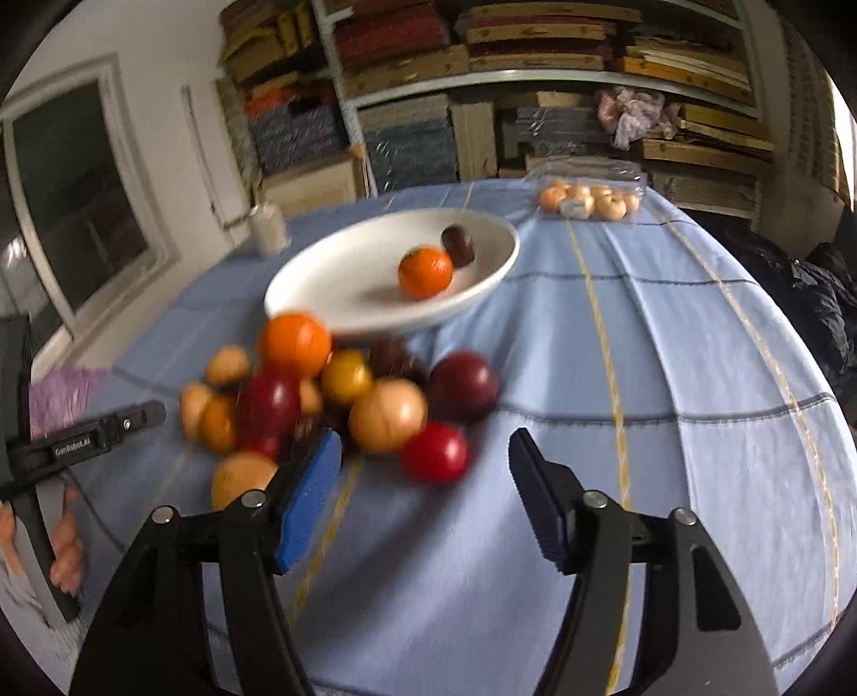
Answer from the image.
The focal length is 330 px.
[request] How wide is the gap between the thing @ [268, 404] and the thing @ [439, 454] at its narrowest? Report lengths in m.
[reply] 0.06
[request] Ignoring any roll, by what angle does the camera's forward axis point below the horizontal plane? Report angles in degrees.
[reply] 40
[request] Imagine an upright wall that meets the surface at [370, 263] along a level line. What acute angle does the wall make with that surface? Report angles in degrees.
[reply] 85
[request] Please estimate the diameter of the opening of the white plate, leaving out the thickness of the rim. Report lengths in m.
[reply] 0.25
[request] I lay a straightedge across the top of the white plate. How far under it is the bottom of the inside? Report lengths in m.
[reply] 0.03
